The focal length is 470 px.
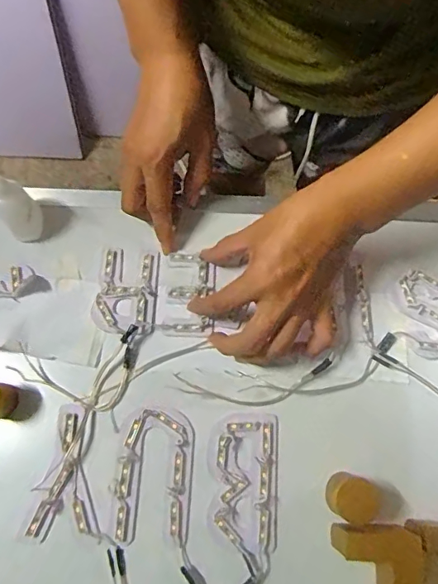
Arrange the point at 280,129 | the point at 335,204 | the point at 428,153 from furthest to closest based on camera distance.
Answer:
the point at 280,129
the point at 335,204
the point at 428,153

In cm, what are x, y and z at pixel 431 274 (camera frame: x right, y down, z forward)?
(20.0, -1.7, 44.1)

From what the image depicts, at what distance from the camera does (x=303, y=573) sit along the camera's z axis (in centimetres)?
45.8

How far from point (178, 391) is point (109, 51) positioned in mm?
1094

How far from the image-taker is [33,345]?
0.418 meters

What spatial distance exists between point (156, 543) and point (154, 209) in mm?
277

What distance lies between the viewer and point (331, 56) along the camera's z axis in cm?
40.8

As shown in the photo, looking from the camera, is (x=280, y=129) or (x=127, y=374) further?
(x=280, y=129)

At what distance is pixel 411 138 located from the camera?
33.2cm

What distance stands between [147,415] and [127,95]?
1.131 meters

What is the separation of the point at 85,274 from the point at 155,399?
13.5cm

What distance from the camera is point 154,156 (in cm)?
39.4

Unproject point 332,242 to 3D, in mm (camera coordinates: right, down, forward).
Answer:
(88, -38, 365)

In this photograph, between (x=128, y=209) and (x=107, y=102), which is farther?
(x=107, y=102)

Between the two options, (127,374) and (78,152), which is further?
(78,152)

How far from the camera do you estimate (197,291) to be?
16.91 inches

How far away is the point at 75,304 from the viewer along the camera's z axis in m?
0.436

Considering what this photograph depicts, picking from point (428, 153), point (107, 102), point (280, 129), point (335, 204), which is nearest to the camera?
point (428, 153)

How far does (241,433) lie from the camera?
40.2cm

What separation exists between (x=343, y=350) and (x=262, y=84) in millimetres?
268

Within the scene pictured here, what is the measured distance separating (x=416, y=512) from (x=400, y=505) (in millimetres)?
14

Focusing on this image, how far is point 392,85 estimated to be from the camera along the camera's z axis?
0.408m

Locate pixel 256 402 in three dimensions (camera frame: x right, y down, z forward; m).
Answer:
(0.033, 0.096, 0.409)
